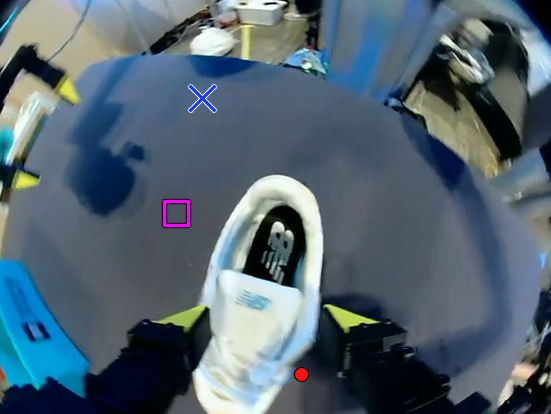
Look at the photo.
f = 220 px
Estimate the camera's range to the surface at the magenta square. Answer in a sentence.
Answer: The z-distance from the camera to the surface at the magenta square is 0.266 meters.
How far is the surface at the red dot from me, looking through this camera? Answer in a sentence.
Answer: The surface at the red dot is at a depth of 0.209 meters.
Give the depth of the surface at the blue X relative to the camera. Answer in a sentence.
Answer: The image puts the surface at the blue X at a depth of 0.321 meters.
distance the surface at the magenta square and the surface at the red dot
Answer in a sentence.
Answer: The surface at the red dot lies at a distance from the surface at the magenta square of about 0.269 meters.
